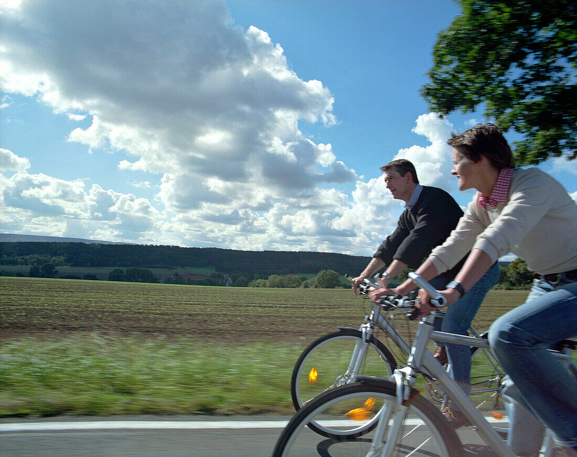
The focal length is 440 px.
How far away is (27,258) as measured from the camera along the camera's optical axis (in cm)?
6381

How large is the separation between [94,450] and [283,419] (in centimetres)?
134

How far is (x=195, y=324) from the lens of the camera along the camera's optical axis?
21703 millimetres

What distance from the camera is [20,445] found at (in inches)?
103

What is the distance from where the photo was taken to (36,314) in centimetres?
2425

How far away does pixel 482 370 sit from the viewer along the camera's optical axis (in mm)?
3275

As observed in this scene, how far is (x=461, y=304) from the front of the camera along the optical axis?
10.2 feet

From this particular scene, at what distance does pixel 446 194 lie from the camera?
358 cm

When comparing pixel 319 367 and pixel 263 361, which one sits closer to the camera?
pixel 319 367

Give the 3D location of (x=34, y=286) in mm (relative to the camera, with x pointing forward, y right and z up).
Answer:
(45000, -26068, -5985)

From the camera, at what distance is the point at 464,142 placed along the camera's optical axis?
2260mm

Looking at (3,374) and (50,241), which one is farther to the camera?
(50,241)

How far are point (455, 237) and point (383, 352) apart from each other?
1.23m

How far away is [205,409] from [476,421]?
2238 millimetres

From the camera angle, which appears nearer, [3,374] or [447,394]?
[447,394]

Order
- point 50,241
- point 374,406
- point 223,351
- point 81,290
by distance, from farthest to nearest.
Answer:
1. point 50,241
2. point 81,290
3. point 223,351
4. point 374,406

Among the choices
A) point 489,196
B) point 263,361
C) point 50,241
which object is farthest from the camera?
point 50,241

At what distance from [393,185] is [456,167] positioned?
1.52 metres

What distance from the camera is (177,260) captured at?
6838 centimetres

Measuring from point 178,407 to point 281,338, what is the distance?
39.8ft

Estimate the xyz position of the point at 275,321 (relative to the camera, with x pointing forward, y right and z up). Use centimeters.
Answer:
(2331, -71, -494)

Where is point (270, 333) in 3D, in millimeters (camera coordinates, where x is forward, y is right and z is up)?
(17766, -713, -4278)

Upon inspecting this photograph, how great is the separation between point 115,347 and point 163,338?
1.75 metres
